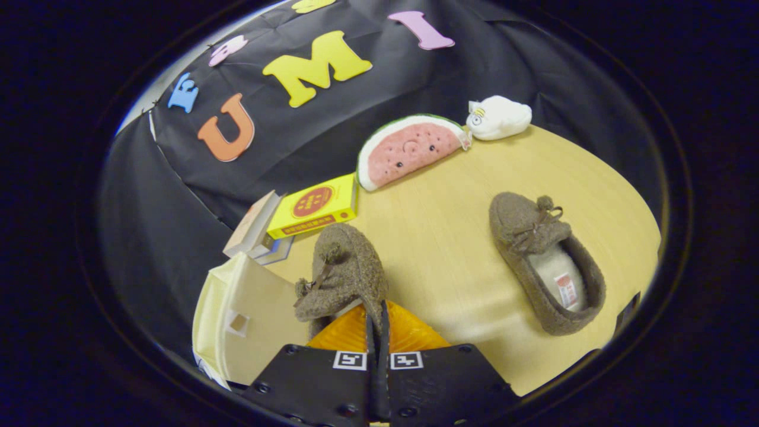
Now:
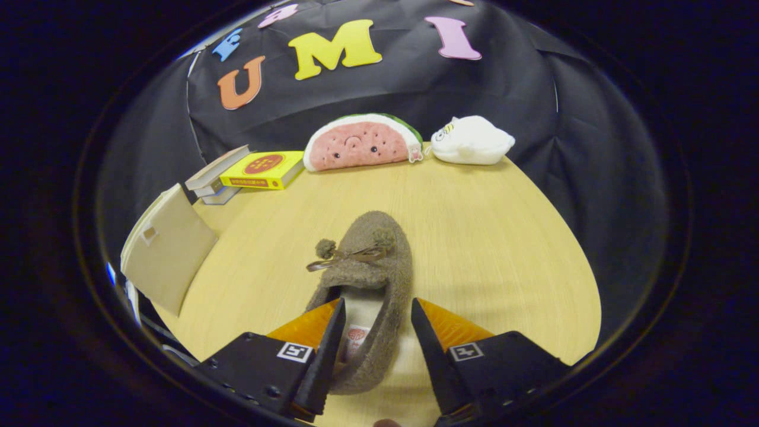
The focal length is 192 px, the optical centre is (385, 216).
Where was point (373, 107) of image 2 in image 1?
[387, 113]
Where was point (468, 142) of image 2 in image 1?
[505, 118]
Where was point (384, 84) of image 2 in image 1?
[387, 88]
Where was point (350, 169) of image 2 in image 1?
[412, 174]
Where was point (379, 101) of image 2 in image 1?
[388, 106]
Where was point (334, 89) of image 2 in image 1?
[340, 106]
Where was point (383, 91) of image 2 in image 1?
[391, 95]
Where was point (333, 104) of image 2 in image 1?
[345, 121]
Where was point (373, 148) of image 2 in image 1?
[431, 147]
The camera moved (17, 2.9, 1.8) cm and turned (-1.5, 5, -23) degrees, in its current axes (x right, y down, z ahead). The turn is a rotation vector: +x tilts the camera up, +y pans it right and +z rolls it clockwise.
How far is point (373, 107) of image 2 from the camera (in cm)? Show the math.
Same point in image 1: (387, 113)
Lens distortion: too large to triangulate
Estimated depth: about 60.0 cm
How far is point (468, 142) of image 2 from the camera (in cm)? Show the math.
Same point in image 1: (505, 118)
Lens distortion: too large to triangulate
Estimated depth: about 34.4 cm
